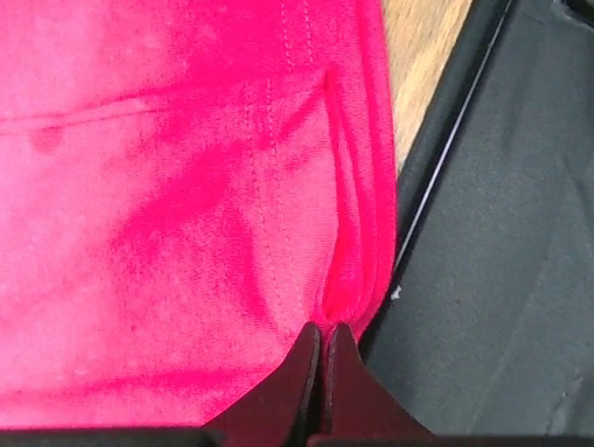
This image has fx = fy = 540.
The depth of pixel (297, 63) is 0.151 m.
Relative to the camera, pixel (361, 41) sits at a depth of 0.153 m.
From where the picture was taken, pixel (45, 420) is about 0.158 m away.
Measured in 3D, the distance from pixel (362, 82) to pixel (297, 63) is 0.019 m.
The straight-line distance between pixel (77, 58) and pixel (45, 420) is 0.105 m.
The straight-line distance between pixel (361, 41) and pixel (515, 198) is 0.063 m.
